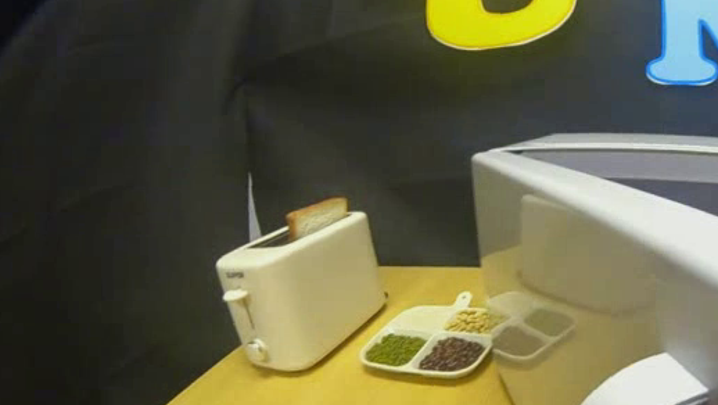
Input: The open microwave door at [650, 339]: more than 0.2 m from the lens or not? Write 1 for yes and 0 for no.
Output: 0
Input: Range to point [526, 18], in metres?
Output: 0.710 m
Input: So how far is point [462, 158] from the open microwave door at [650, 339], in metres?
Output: 0.727 m
